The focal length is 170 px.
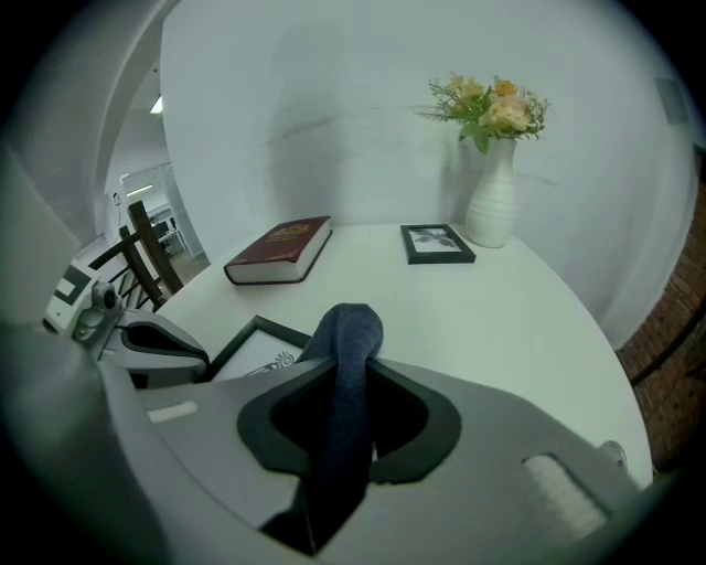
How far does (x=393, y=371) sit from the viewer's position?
82mm

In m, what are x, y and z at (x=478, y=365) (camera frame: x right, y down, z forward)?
(0.108, 0.076, 0.116)

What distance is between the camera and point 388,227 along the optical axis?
40.6cm

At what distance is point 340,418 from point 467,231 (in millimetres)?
376

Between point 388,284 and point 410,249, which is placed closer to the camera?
point 388,284

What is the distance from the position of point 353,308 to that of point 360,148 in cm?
40.1

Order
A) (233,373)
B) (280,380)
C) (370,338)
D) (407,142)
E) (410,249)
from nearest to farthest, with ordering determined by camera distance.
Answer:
(280,380)
(370,338)
(233,373)
(410,249)
(407,142)

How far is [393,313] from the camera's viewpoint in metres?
0.18

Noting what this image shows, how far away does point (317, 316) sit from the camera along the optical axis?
0.20 m

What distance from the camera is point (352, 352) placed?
0.10 metres

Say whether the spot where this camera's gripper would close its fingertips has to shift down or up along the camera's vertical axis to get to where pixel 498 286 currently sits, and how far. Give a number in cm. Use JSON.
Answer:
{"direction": "up", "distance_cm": 4.2}

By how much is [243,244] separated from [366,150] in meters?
0.46

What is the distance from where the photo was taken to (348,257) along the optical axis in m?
0.31

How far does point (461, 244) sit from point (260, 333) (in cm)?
33.8

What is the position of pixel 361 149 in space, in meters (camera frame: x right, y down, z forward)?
(0.018, -0.311, 0.345)

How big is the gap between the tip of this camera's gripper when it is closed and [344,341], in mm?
12

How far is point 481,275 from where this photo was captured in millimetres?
211

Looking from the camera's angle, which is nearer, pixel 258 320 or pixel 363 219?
pixel 258 320

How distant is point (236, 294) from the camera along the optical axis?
26.0 centimetres

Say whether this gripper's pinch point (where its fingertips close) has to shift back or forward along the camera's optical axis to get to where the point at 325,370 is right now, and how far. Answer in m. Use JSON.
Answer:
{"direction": "back", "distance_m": 0.021}

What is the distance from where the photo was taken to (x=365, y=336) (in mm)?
108

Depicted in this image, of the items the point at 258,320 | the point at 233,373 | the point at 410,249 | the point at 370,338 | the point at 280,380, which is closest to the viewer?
the point at 280,380

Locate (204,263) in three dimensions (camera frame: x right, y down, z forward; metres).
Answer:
(-2.972, -0.301, 2.672)

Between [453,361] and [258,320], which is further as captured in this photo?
[258,320]

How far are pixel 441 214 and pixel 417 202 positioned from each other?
72 mm

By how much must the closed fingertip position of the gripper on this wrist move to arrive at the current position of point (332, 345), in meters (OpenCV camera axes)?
(-0.007, -0.007, 0.001)

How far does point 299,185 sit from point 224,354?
44.3 cm
